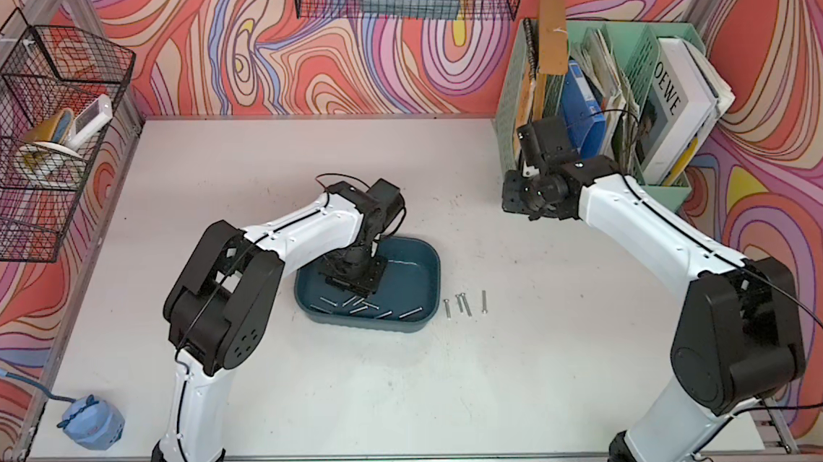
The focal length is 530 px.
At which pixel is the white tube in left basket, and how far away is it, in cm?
(90, 120), 75.9 cm
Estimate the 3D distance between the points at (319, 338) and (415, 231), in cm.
27.7
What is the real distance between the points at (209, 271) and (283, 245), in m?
0.08
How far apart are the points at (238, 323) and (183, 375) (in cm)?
11.7
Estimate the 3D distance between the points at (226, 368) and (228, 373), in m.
0.006
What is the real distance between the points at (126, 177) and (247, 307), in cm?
74.9
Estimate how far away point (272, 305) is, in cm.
55.4
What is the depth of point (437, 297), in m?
0.88
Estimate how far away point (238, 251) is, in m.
0.56
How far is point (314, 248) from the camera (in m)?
0.61
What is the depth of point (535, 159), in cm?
74.0
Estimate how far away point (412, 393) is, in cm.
84.8
